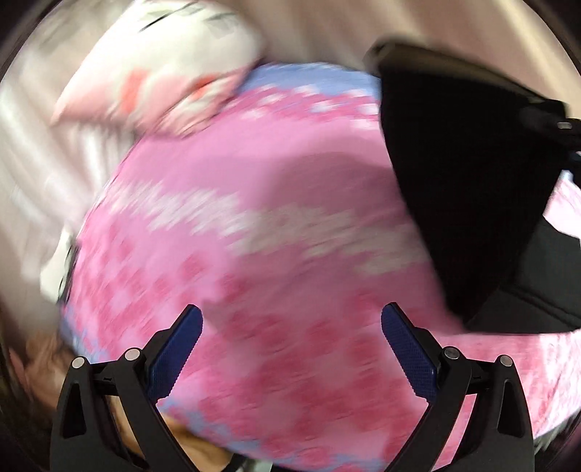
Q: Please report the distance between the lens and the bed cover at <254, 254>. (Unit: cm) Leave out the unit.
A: 25.0
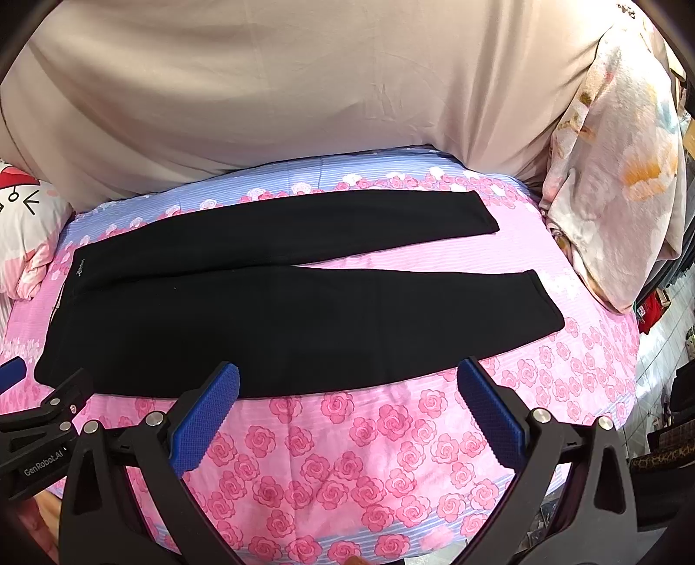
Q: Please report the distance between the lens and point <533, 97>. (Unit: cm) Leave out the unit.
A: 35.6
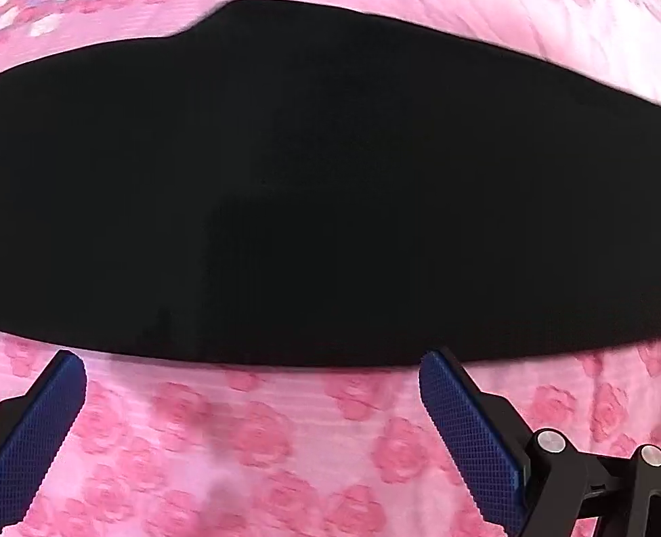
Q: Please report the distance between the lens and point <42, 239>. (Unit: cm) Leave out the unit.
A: 21.7
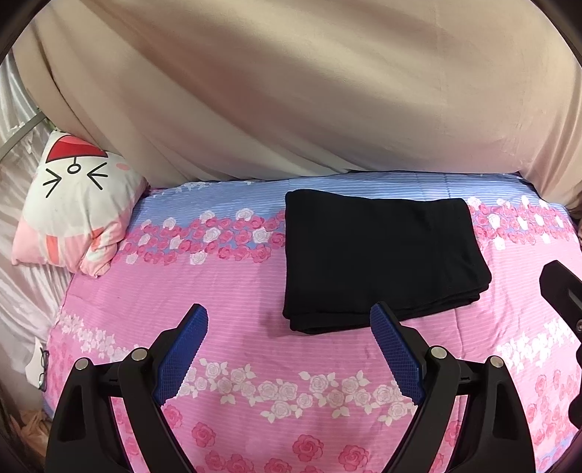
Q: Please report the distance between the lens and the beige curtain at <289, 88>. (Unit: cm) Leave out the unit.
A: 26.4
